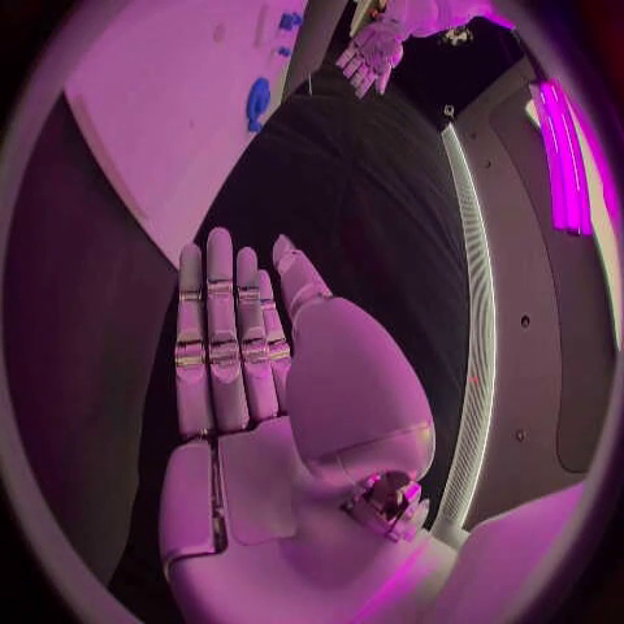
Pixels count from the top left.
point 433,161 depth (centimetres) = 127.4
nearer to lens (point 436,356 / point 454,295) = point 436,356
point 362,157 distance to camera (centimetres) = 85.2
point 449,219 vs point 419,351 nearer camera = point 419,351
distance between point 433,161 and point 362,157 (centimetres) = 118.1
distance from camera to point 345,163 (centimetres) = 79.0
